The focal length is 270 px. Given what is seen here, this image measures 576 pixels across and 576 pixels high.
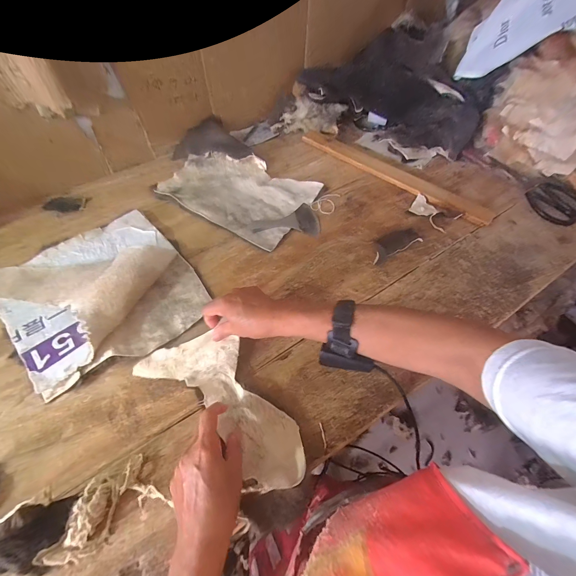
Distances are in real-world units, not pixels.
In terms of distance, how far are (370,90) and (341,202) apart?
38.8cm

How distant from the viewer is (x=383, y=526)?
0.644 feet

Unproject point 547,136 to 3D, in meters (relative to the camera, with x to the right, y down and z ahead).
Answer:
(0.599, -0.351, 0.624)

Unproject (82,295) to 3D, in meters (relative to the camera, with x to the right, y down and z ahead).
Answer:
(-0.325, 0.011, 0.427)

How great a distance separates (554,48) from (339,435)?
886 mm

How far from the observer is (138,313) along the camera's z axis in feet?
1.469

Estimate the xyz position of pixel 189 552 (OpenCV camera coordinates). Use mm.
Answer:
(-87, 234, 239)

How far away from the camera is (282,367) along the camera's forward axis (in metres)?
0.410

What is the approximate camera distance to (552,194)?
2.082ft

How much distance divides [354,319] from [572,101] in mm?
753

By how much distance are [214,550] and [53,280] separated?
491mm

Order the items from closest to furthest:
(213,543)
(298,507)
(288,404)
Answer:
(213,543)
(298,507)
(288,404)

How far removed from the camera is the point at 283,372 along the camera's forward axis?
0.406 m

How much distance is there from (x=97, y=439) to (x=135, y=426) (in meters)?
0.048

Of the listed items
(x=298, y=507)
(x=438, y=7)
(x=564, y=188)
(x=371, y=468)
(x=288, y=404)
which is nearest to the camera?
(x=298, y=507)

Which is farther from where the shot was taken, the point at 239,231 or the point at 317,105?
the point at 317,105

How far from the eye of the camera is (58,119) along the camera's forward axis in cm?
54.9

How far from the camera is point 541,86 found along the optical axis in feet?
1.953

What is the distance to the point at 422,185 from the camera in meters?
0.619

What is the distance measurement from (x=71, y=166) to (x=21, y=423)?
22.66 inches

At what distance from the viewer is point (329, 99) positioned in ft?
2.438

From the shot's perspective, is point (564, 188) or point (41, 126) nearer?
point (41, 126)

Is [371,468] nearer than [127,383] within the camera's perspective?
No
